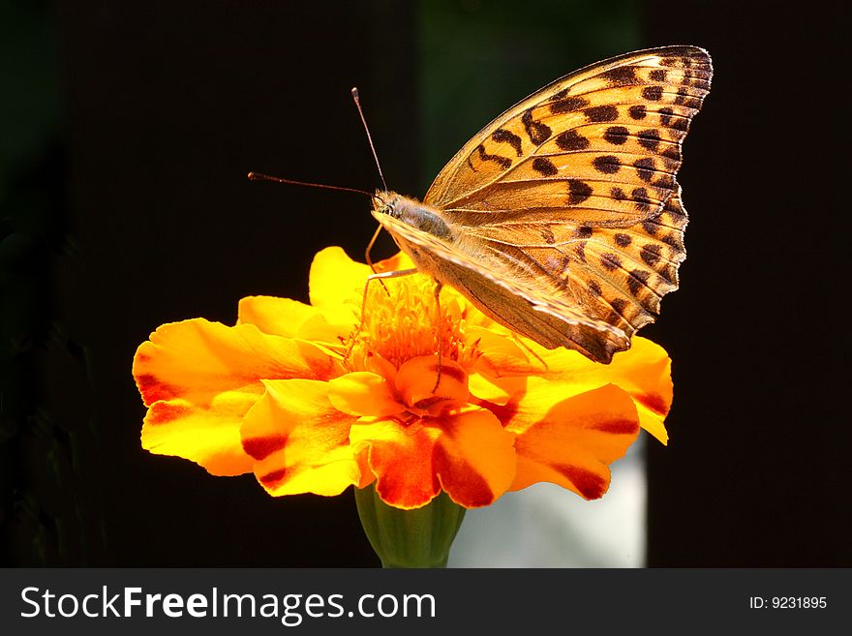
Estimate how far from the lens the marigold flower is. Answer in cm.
About 14.5 cm.
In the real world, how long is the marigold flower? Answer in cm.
About 5.4 cm.
